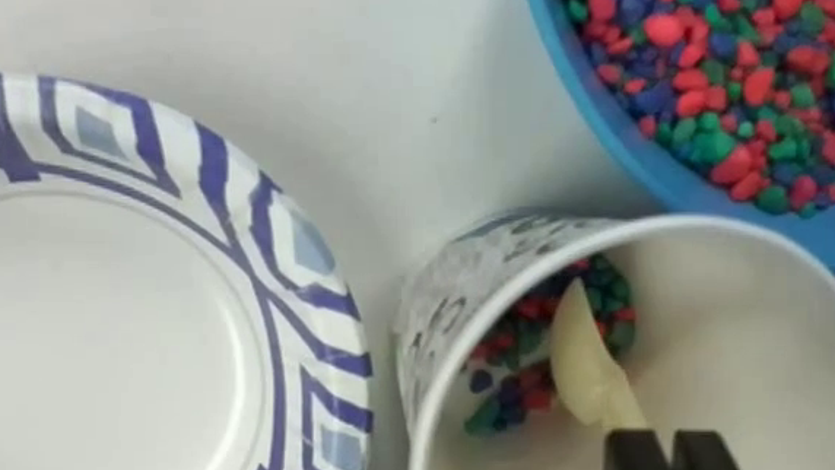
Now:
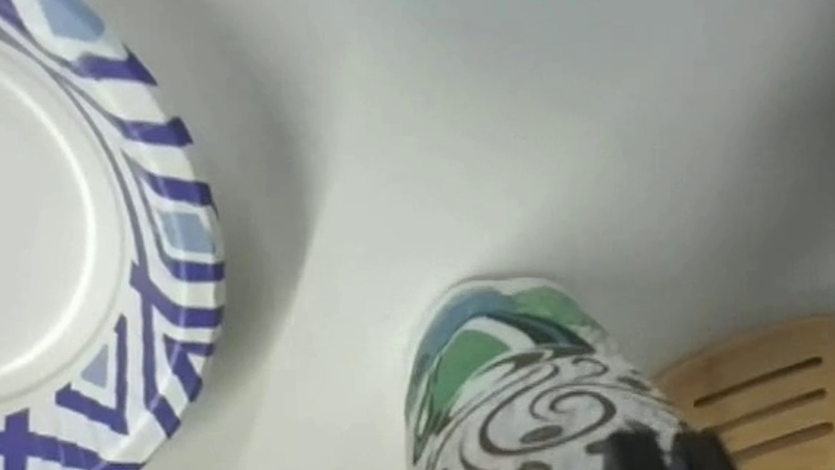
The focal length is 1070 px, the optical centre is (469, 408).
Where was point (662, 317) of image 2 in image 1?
out of view
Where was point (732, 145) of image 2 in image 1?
hidden
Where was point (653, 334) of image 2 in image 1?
out of view
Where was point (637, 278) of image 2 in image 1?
out of view
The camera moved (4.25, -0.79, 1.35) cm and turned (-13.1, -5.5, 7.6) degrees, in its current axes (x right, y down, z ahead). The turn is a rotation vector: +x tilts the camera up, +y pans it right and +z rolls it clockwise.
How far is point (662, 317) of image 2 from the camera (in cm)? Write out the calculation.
Same point in image 1: out of view, so can't triangulate
Depth by eye ≈ 32.2 cm
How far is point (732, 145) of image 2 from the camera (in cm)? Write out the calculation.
Same point in image 1: hidden, so can't triangulate
Depth by eye ≈ 30.0 cm
